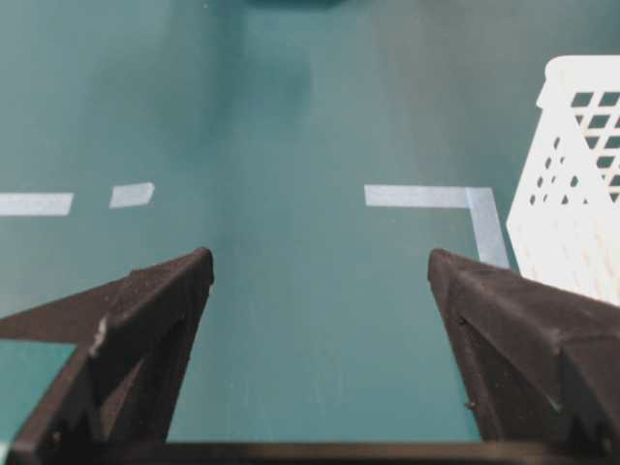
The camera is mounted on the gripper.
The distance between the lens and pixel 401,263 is 38.9 cm.
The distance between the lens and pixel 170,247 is 39.1 cm.
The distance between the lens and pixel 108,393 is 9.5 cm.
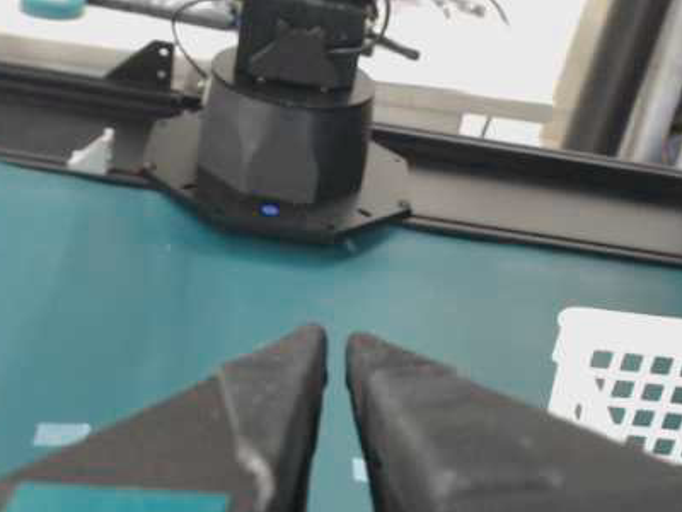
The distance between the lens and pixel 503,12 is 156.6 cm.
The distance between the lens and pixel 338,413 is 62.6 cm.
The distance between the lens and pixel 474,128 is 131.9 cm.
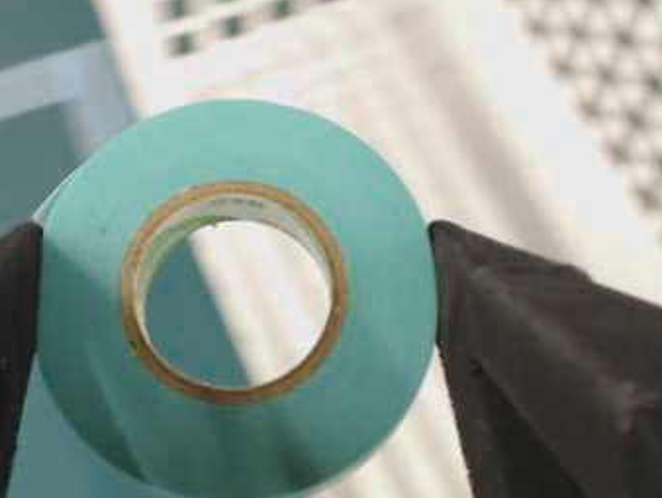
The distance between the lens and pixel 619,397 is 9.9 cm.
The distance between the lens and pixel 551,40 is 37.0 cm.
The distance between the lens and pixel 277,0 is 37.4 cm.
